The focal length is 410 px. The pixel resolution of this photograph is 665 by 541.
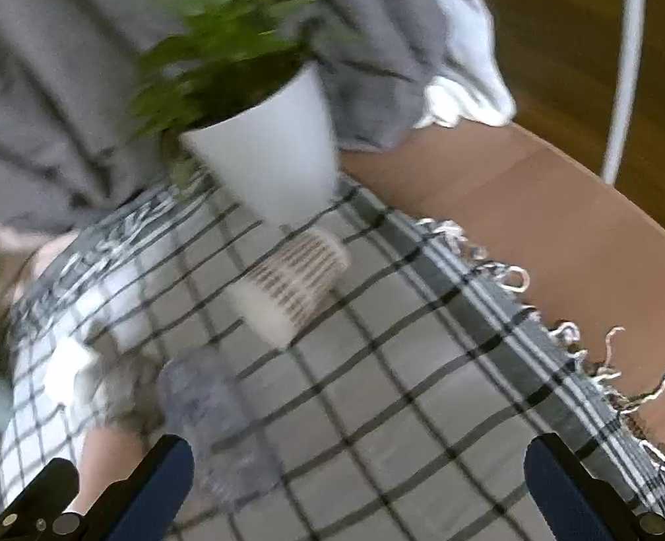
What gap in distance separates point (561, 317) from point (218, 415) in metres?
0.274

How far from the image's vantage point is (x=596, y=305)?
0.283 meters

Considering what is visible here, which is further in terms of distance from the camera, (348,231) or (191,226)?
(191,226)

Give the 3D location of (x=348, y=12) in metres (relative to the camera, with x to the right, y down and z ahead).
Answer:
(0.011, -0.255, 0.341)

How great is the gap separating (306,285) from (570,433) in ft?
0.759

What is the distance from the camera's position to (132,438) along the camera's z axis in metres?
0.314

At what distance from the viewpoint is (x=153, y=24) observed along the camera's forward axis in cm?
39.3

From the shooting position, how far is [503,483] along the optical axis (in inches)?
9.07

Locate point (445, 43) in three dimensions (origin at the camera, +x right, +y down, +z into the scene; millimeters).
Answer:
(120, -257, 393)

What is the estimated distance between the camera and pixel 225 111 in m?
0.338

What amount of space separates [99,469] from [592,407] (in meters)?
0.395

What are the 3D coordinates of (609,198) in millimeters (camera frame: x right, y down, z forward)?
(276, -82, 339)

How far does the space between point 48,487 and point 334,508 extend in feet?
0.694

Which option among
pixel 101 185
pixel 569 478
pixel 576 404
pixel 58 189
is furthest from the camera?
pixel 101 185

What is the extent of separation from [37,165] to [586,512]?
0.582m

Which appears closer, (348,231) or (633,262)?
(633,262)

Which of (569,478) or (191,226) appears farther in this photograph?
(191,226)

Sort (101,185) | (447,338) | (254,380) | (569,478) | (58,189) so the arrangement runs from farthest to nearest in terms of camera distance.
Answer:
1. (101,185)
2. (58,189)
3. (254,380)
4. (447,338)
5. (569,478)

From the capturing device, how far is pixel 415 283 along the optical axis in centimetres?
34.7

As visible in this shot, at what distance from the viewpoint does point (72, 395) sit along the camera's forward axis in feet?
1.185

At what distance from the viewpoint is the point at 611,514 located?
0.057 metres

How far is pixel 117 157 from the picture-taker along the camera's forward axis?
0.442m

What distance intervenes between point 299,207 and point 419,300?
166 mm
